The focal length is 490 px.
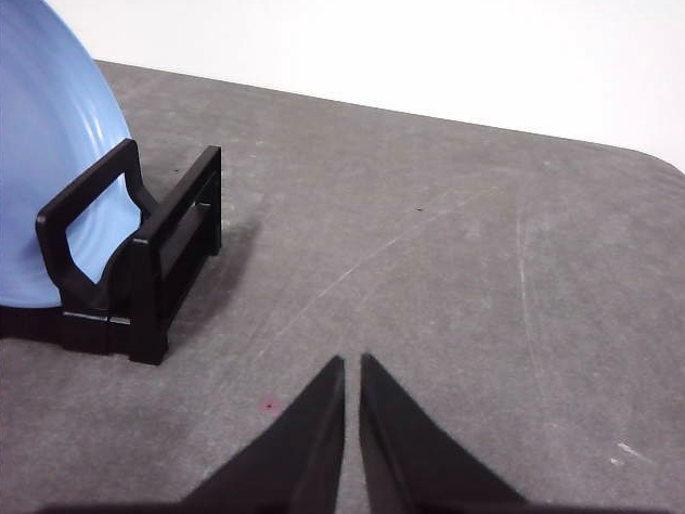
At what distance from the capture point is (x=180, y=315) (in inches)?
11.68

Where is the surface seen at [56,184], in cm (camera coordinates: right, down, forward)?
(-18.2, -4.6, 31.6)

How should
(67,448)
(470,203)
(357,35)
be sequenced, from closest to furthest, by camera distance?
(67,448) < (470,203) < (357,35)

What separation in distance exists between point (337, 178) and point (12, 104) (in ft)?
0.89

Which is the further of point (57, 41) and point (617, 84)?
point (617, 84)

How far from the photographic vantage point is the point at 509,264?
0.40 metres

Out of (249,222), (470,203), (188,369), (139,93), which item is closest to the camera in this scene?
(188,369)

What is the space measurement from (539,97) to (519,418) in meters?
0.53

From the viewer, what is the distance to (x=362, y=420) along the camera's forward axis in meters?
0.11

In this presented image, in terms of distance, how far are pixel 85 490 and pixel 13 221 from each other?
16.3cm

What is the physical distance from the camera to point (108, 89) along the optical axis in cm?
33.8

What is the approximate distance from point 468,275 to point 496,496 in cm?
31.7

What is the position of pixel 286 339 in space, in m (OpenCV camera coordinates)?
(-0.033, 0.049, 0.291)

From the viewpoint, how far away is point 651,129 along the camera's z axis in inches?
26.48

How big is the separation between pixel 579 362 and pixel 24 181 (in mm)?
359

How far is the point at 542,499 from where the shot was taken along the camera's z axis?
0.23 metres

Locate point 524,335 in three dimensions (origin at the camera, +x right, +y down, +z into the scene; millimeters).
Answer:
(121, 52, 324)

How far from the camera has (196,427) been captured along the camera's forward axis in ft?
0.77

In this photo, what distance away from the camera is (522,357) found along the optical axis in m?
0.31

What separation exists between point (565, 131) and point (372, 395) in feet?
2.28

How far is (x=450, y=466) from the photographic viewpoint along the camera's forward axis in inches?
2.89

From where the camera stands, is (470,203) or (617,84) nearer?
(470,203)
